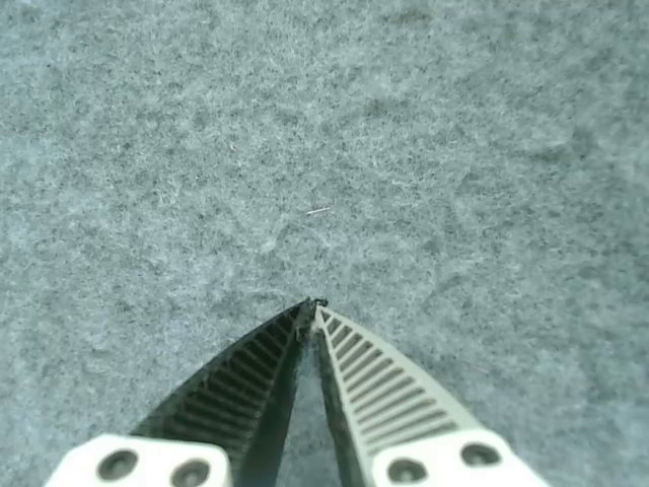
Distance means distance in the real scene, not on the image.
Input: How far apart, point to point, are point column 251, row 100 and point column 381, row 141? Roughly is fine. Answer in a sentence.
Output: I'd say 4 centimetres.
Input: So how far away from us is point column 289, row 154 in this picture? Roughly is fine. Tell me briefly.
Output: 14 centimetres or so.
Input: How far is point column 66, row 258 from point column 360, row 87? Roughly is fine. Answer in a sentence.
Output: I get 11 centimetres.
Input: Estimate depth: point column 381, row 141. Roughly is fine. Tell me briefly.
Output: Close to 14 centimetres.
